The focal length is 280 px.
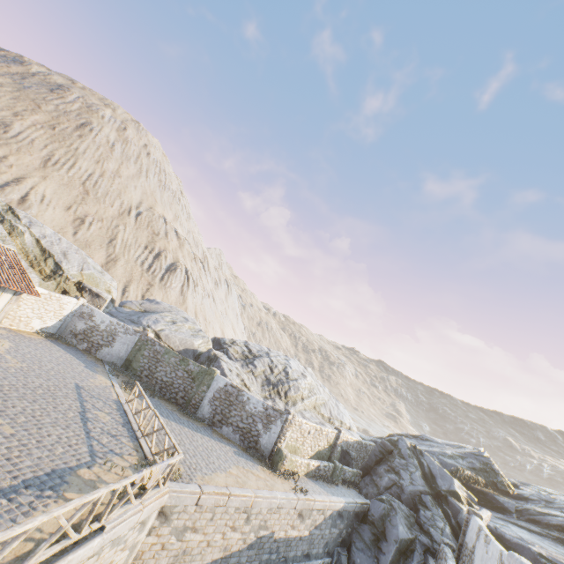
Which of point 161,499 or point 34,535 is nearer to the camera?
point 34,535

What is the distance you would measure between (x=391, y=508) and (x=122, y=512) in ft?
55.1

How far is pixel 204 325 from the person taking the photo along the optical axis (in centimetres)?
5241

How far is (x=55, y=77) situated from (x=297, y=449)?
94.7m

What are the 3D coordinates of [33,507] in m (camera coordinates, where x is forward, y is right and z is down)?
(6.80, -6.01, 5.43)

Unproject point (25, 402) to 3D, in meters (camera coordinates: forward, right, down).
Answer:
(10.92, -9.92, 4.66)

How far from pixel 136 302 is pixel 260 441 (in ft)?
60.7

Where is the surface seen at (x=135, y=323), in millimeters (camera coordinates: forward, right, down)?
(23406, -12179, 3474)

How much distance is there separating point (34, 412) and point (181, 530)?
6942mm

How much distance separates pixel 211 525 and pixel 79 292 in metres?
20.3

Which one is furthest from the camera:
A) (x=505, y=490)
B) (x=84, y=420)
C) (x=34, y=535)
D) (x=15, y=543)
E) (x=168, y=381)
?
(x=505, y=490)

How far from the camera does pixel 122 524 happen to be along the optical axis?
25.0 feet

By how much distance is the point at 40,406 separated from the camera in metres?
11.1

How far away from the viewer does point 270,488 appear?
13.9 meters

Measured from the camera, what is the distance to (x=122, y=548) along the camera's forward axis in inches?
329

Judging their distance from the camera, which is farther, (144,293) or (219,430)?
(144,293)

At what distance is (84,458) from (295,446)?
42.1 ft

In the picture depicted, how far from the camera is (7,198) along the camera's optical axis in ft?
118

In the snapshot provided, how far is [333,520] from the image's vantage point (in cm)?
1633

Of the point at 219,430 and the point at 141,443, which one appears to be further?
the point at 219,430

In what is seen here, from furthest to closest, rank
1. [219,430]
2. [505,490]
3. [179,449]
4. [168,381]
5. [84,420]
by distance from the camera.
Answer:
[505,490], [168,381], [219,430], [84,420], [179,449]

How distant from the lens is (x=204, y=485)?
1110cm

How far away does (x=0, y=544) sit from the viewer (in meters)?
5.68
